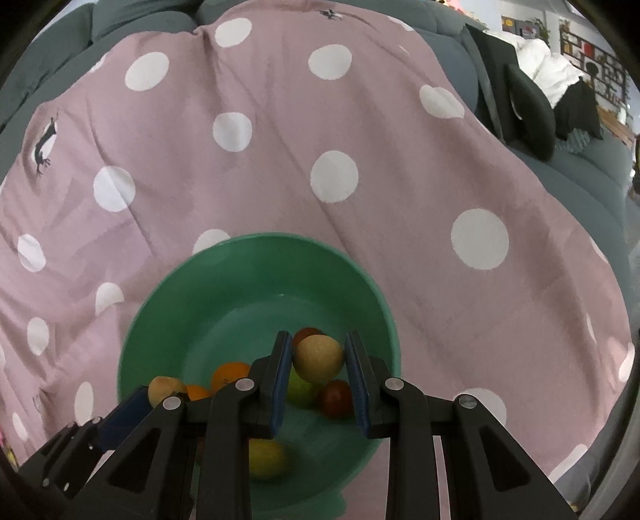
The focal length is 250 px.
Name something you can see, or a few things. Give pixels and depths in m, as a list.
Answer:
- red fruit (336,398): 0.158 m
- green fruit (300,390): 0.161 m

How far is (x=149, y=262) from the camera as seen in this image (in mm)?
311

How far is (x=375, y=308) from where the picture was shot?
0.15 meters

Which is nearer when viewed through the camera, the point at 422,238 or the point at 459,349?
the point at 459,349

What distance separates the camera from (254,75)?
0.887ft

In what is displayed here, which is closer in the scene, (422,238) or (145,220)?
(422,238)

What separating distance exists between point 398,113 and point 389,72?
0.257 ft

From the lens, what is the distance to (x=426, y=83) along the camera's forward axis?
0.24 m

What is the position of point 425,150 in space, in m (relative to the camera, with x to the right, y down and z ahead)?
(0.128, -0.148, 0.250)

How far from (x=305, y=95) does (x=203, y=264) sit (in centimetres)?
26.6

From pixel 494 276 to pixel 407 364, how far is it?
0.425 feet

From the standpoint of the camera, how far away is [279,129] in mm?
303

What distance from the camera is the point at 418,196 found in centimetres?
25.9

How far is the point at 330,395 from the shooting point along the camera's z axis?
16.1 cm

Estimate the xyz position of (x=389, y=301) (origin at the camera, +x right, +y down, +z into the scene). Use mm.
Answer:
(74, 28, 251)

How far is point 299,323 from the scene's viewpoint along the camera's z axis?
0.22m

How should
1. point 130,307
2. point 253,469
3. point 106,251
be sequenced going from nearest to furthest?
point 253,469, point 130,307, point 106,251

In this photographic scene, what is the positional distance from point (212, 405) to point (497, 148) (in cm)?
34.5
